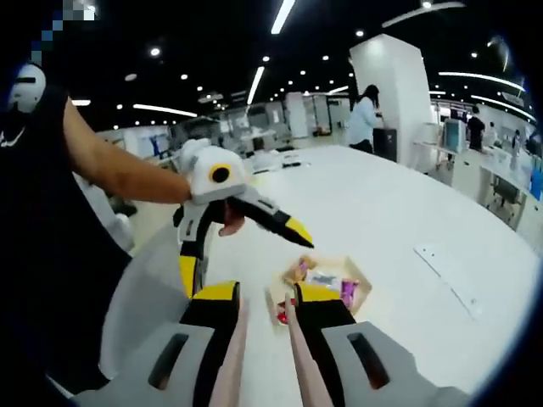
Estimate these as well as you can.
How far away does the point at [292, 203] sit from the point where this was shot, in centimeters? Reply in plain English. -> Seen from the camera, the point at [292, 203] lies at a depth of 75.1 centimeters.
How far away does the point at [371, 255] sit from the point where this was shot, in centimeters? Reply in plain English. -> From the viewpoint of this photo, the point at [371, 255] is 41.0 centimeters away.
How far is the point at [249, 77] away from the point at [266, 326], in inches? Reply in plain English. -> The point at [249, 77] and the point at [266, 326] are 217.6 inches apart.
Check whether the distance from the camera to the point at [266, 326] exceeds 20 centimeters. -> yes
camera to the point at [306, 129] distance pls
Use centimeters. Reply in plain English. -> Seen from the camera, the point at [306, 129] lies at a depth of 563.4 centimeters.
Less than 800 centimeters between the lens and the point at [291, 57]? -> yes
